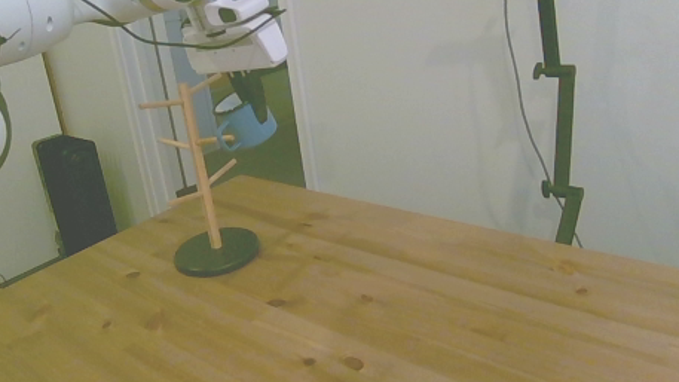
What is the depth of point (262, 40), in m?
0.845
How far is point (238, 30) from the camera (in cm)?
85.9
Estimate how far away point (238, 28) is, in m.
0.855
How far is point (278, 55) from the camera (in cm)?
86.0
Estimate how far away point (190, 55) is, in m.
0.971
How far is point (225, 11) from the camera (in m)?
0.844
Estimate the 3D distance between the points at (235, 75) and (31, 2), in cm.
40.2
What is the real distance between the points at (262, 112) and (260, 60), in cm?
11.3
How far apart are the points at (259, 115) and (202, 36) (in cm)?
15.4
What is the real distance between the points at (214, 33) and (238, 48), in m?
0.043
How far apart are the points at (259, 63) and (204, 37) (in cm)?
11.4
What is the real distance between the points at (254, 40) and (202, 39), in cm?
11.7
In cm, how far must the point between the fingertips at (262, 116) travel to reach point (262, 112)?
1.5
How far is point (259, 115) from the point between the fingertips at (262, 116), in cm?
1.6
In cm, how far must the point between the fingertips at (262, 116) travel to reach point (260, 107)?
2.3
